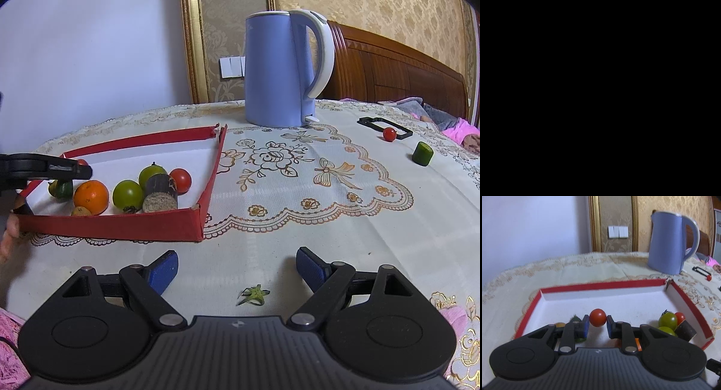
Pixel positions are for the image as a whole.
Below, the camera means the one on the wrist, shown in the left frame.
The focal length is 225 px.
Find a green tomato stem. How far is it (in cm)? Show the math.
Pixel: (254, 294)
Opposite edges: (239, 294), (267, 294)
Apparent span = 267 − 239 = 28 px
Actual span ≈ 1.7 cm
Depth = focal length × actual span / apparent span = 225 × 1.7 / 28 = 13.7 cm
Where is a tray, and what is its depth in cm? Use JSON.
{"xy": [120, 229], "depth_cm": 17.3}
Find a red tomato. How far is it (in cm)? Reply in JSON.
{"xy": [390, 134], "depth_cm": 32.6}
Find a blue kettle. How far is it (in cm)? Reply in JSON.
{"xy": [282, 66], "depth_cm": 33.5}
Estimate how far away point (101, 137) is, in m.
0.473
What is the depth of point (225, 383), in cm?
3.5
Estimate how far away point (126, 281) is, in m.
0.075
